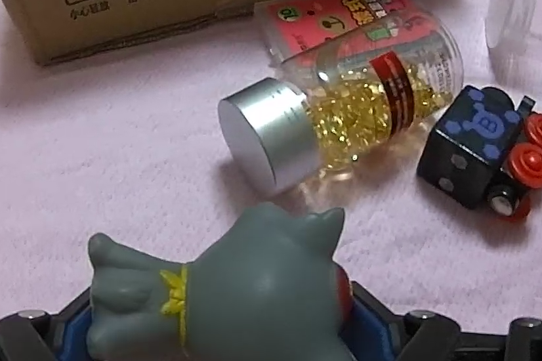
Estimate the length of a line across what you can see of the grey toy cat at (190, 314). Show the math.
Actual size ≈ 6.7 cm
Opposite edges: (92, 324), (351, 298)
Size in pixels = √((351 - 92)² + (324 - 298)²) = 260 px
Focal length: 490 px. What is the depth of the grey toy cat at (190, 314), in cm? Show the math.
Distance from the camera = focal length × actual size / size in pixels = 490 × 6.7 / 260 = 12.6 cm
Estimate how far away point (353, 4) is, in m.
0.231
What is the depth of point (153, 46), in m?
0.235
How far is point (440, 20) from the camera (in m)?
0.237
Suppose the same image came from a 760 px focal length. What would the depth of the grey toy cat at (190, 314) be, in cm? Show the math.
Distance from the camera = focal length × actual size / size in pixels = 760 × 6.7 / 260 = 19.6 cm
